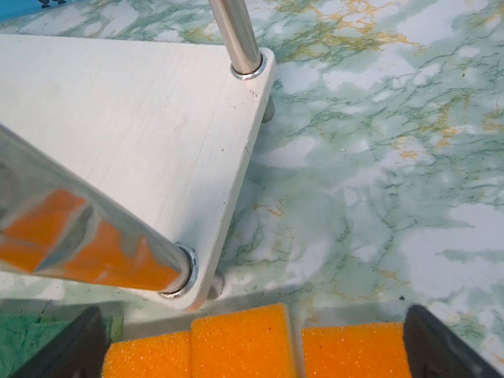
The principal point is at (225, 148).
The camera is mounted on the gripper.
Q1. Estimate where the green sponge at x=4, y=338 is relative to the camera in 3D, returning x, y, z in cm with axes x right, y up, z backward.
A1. [-20.3, -14.7, -25.0]

